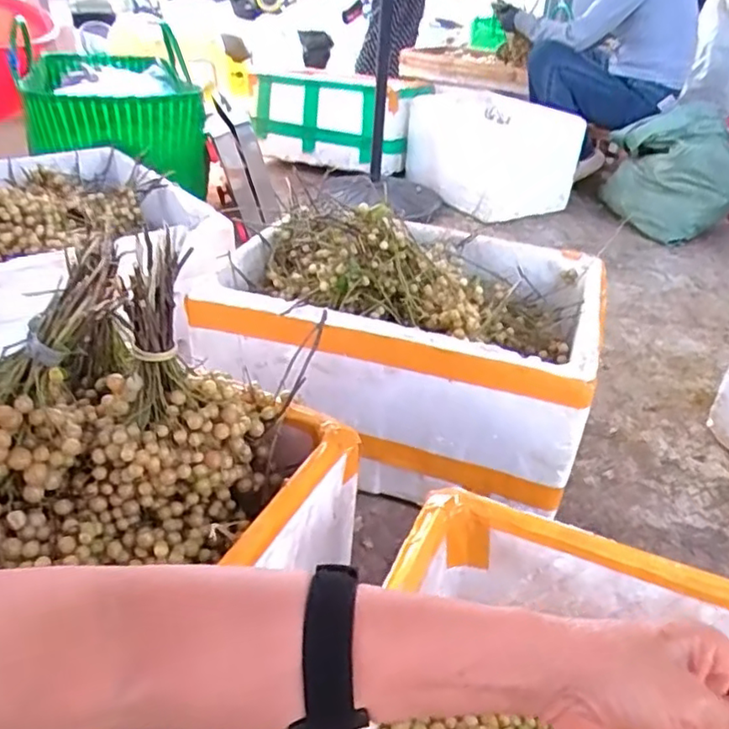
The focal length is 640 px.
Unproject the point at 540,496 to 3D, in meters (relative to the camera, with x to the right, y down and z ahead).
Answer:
(0.238, 0.179, 0.861)

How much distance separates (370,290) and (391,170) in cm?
124.4

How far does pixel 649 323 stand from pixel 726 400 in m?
0.41

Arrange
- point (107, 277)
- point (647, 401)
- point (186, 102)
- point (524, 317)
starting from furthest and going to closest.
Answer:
point (186, 102)
point (647, 401)
point (524, 317)
point (107, 277)

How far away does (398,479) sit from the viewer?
0.96m

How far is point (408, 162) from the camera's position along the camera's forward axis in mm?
2007

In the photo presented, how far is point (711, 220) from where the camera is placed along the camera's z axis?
1816 mm

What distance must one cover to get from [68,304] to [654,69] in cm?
209.9

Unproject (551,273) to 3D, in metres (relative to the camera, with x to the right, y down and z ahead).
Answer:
(0.319, -0.156, 1.087)

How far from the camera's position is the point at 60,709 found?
244 millimetres

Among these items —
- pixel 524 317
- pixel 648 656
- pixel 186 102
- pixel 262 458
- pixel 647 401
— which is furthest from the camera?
pixel 186 102

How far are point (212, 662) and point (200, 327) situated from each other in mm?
692

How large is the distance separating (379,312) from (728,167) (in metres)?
1.35

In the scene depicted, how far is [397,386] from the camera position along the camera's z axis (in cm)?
86.5

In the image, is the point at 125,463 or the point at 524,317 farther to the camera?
the point at 524,317

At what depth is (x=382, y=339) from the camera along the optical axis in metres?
0.84

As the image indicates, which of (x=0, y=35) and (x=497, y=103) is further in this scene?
(x=497, y=103)

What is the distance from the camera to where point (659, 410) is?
121.0cm

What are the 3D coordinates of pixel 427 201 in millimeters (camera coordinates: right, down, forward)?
(190, -489, 1903)

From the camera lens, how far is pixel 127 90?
1.53m

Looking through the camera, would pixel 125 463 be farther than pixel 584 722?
Yes

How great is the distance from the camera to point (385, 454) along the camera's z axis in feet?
3.00

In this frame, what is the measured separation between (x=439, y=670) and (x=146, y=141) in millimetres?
1447
